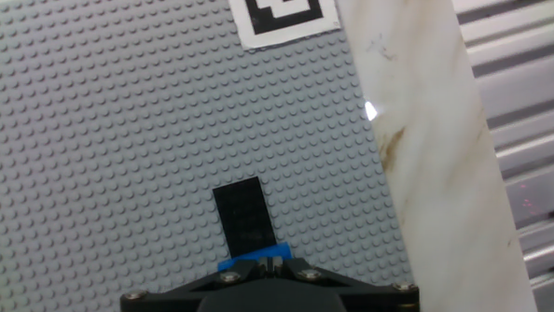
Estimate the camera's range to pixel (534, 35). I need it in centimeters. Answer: Close to 31.7 centimeters.
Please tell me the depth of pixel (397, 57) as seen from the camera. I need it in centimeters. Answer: Approximately 30.1 centimeters.
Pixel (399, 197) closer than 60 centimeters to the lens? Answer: yep
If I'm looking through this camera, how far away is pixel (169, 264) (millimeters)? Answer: Approximately 283 millimeters.
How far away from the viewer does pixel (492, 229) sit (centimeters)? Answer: Around 31.1 centimeters.
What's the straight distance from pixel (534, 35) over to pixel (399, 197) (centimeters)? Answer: The distance is about 16.1 centimeters.
